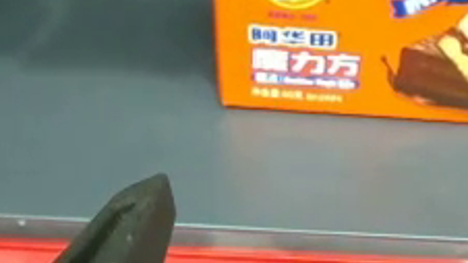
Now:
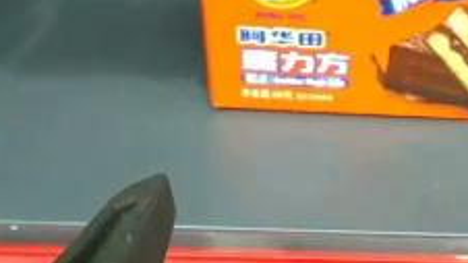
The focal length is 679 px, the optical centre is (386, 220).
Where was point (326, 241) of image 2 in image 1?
[333, 242]
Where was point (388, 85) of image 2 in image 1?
[398, 88]
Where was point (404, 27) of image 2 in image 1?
[416, 30]
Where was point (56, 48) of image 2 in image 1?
[66, 43]
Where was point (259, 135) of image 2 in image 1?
[268, 135]
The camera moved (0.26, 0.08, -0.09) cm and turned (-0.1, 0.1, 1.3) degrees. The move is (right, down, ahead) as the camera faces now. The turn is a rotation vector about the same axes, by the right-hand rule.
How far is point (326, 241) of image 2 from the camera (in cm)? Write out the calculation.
Match in image 1: (333, 242)
Lens distortion: small
Without the rotation = (333, 242) rotated by (0.1, -0.1, -1.3) degrees = (332, 242)
Shift in x = 332 - 326 = 6 px, too small to triangulate
Depth ~ 27.2 cm
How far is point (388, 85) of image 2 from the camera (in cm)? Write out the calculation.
Match in image 1: (398, 88)
Lens distortion: small
Without the rotation = (398, 88) rotated by (0.1, -0.1, -1.3) degrees = (394, 87)
Shift in x = 394 - 388 = 6 px, too small to triangulate
Depth ~ 32.0 cm
